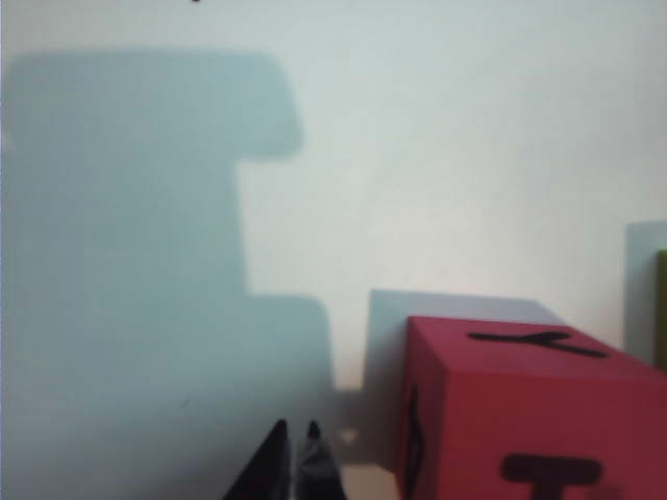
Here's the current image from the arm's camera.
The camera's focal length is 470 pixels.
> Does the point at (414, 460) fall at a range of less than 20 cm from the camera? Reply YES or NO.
YES
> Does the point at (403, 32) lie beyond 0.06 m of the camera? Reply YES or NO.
YES
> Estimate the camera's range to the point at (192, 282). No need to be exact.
The point at (192, 282) sits about 14 cm away.
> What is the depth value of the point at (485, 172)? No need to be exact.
Somewhere near 14 cm.
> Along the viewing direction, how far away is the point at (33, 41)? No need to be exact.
About 14 cm from the camera.
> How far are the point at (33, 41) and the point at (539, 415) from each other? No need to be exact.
Just about 16 cm.
